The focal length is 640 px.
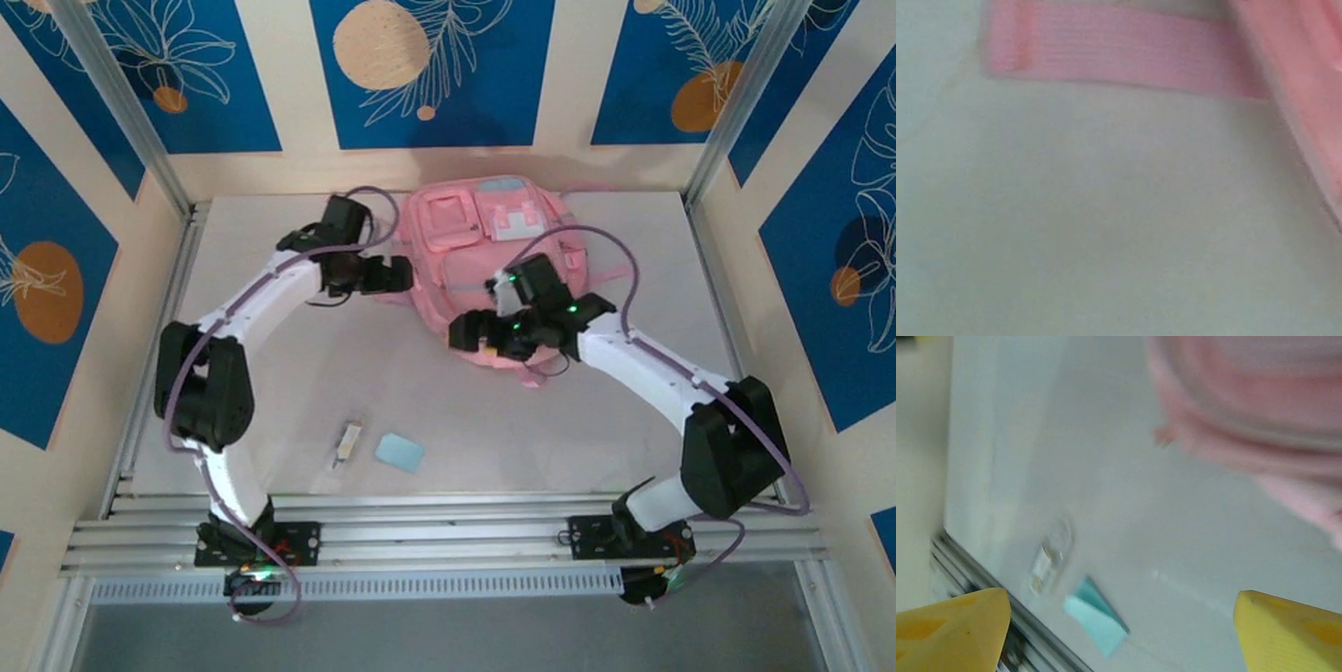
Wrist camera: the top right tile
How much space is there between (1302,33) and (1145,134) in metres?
0.065

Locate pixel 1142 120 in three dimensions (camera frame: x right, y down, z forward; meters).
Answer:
(0.008, -0.017, 0.219)

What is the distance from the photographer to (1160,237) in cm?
22.4

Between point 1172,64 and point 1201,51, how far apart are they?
0.037 ft

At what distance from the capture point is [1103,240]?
0.221 metres

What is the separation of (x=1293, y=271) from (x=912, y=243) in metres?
0.129

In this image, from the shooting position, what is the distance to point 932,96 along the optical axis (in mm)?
209

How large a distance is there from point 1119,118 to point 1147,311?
66 millimetres

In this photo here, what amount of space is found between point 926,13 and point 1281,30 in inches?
4.36

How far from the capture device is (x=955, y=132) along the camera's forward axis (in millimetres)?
211

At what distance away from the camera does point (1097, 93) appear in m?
0.216

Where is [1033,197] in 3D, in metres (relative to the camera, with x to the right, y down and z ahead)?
(-0.027, 0.009, 0.216)

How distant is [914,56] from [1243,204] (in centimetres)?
11.9

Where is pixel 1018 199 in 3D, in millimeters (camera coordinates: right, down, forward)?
(-32, 10, 216)

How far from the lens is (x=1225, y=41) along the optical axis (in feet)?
0.715

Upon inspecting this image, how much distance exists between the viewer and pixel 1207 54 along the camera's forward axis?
218 mm

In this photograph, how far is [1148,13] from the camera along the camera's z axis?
213mm

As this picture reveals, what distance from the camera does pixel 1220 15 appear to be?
21.8cm
